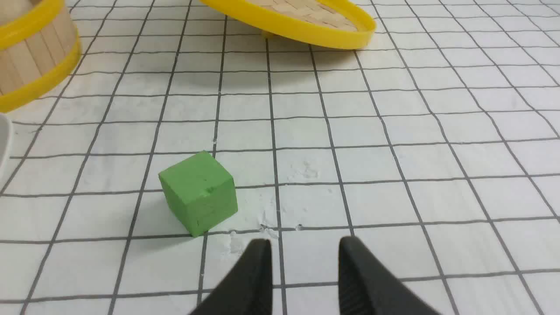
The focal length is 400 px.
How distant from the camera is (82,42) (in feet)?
1.471

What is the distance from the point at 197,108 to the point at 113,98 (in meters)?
0.080

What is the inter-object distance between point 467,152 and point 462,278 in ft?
0.397

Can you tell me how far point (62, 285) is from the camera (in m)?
0.234

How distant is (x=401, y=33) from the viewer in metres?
0.478

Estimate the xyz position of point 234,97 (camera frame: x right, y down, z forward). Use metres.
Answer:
(-0.051, -0.064, 0.376)

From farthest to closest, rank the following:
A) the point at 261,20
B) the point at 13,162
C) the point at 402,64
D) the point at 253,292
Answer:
1. the point at 402,64
2. the point at 261,20
3. the point at 13,162
4. the point at 253,292

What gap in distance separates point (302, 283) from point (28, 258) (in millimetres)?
170

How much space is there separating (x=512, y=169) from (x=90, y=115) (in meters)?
0.355

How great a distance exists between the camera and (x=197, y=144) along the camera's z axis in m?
0.327

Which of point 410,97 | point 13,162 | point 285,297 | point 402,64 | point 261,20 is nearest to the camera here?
point 285,297

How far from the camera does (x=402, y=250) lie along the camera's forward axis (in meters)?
0.256

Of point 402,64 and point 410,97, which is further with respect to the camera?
point 402,64

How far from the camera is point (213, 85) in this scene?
15.34 inches

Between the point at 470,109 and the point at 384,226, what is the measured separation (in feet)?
0.562

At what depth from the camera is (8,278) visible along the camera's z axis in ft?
0.776

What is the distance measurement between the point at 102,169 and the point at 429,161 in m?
0.254

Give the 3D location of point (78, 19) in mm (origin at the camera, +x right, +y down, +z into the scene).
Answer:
(-258, -180, 492)

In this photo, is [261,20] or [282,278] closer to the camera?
[282,278]

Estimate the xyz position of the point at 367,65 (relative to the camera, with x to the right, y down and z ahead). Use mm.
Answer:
(84, -106, 423)

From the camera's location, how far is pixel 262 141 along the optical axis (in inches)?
13.02

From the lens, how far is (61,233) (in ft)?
0.855

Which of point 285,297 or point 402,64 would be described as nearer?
point 285,297
